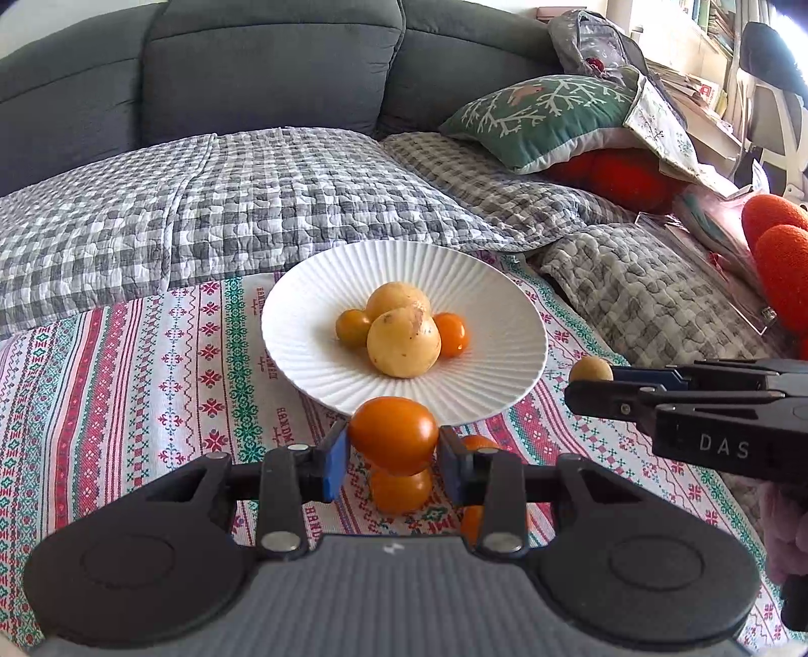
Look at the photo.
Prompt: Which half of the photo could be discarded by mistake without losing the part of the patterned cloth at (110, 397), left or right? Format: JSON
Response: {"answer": "right"}

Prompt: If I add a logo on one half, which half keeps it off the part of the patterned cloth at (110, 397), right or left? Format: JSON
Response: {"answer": "right"}

